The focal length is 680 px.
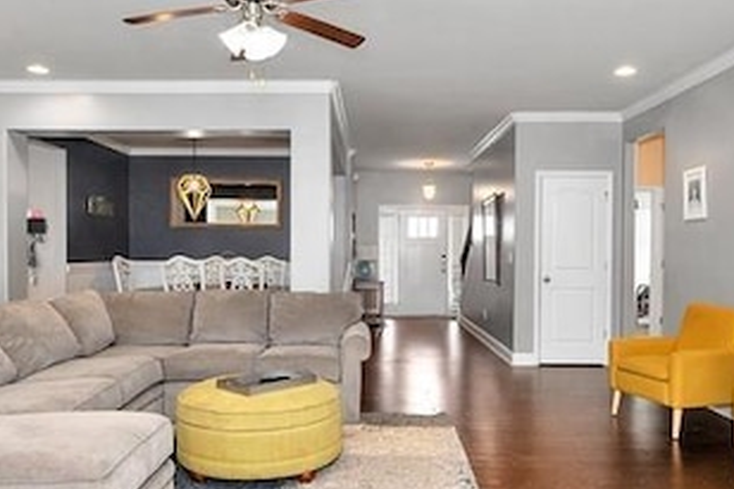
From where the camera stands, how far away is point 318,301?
17.0 ft

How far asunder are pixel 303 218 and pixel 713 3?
3383 millimetres

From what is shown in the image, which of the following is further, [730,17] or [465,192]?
[465,192]

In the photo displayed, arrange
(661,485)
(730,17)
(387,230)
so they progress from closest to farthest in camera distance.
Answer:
1. (661,485)
2. (730,17)
3. (387,230)

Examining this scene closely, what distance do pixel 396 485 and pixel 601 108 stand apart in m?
4.89

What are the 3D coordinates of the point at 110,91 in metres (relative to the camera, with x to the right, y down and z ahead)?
(-2.24, -1.33, 5.90)

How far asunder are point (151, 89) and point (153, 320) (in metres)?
2.10

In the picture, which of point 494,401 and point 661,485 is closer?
point 661,485

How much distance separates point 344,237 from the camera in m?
9.91

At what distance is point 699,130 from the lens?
5509 mm

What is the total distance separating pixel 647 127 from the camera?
651cm

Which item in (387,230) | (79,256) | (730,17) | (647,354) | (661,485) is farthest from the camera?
(387,230)

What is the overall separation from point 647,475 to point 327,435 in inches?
68.8

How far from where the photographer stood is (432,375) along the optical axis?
6470 millimetres

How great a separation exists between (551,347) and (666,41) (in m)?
3.48

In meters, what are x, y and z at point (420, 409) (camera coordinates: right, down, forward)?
(0.40, 1.24, 5.06)

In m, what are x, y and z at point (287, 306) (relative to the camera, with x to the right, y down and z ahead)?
(-0.61, 0.48, 5.16)

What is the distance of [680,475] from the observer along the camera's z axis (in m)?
3.68

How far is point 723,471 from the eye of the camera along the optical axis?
12.4 ft

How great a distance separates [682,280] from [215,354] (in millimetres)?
3977

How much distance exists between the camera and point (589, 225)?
23.3 ft

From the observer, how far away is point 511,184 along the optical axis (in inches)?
293

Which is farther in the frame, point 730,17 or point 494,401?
point 494,401
